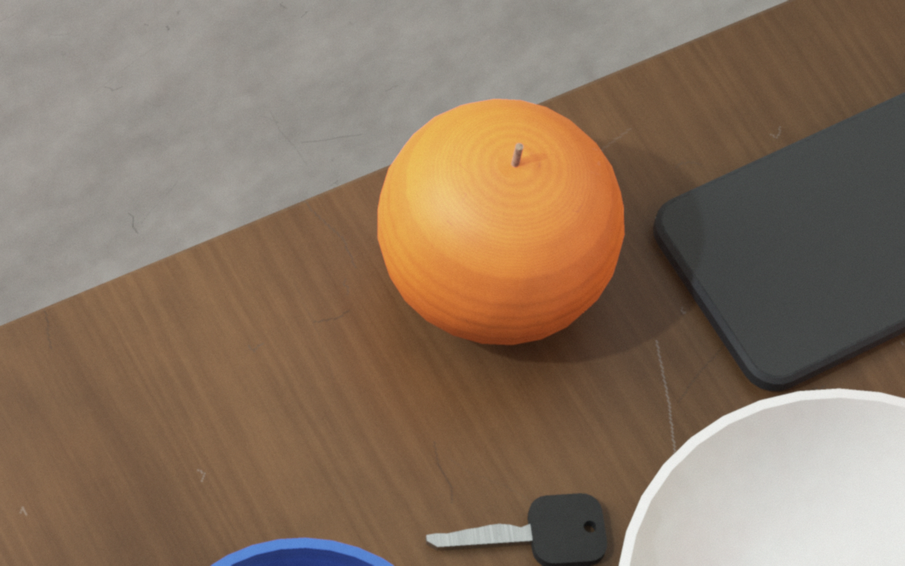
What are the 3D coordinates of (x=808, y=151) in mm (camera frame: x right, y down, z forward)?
(117, -43, 1087)

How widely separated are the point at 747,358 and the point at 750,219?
0.166 feet

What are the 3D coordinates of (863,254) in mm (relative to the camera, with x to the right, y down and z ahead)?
(133, -9, 1070)

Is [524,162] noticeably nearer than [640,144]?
Yes

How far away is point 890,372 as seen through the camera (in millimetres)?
1060

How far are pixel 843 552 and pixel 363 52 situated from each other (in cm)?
56.9

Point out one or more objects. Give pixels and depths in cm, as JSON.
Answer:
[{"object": "key", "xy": [543, 531], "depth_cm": 101.5}]

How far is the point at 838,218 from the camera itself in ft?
3.53

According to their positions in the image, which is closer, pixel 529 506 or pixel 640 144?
pixel 529 506

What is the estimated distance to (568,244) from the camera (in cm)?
99.8

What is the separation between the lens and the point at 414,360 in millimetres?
1043

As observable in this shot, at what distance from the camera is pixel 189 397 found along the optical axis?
102.8 cm

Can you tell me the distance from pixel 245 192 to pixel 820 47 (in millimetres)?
526

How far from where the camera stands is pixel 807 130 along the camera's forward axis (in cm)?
110.0

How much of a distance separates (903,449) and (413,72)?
0.59 metres

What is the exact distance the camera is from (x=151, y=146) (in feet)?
4.94

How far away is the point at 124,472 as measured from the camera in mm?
1013
